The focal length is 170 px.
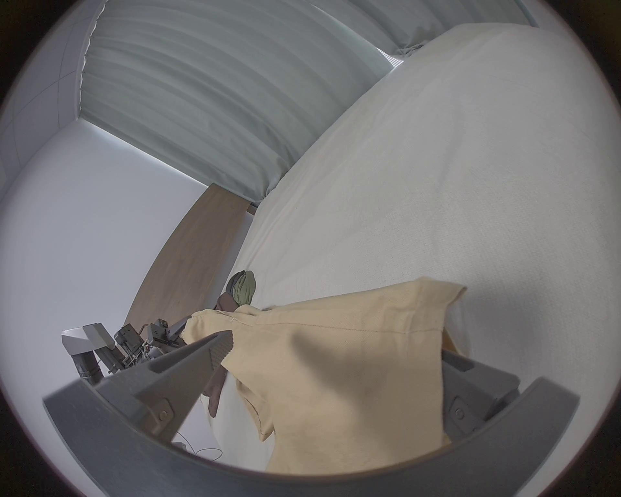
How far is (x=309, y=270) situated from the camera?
302mm

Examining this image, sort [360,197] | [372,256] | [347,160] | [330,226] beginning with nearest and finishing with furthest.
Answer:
1. [372,256]
2. [360,197]
3. [330,226]
4. [347,160]

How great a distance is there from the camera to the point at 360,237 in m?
0.233

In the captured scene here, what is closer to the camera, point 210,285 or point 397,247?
point 397,247

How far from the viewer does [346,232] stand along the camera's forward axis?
0.866ft

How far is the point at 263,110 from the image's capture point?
846 millimetres

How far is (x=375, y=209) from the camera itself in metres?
0.231

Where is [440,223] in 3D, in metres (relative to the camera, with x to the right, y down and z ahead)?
(0.130, -0.026, 0.140)

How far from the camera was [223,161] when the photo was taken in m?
1.142

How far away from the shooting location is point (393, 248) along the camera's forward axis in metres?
0.178

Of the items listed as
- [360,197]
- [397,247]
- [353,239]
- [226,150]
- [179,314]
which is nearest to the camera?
[397,247]

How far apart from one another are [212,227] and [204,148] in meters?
0.624

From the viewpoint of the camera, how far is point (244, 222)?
4.428ft

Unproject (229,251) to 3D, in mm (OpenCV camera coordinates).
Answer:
(-593, 14, 1162)

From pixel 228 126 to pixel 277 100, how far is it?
394 millimetres

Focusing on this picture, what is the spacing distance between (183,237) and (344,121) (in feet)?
3.889

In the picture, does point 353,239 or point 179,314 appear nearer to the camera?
point 353,239

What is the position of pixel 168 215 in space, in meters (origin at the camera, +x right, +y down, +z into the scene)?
(-1.080, -0.252, 1.025)

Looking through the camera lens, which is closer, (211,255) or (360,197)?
(360,197)

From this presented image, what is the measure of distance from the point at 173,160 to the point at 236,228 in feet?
2.725

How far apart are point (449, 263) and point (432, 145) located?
7.20 inches

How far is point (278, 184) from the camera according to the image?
46.00 inches

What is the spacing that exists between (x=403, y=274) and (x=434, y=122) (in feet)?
0.863
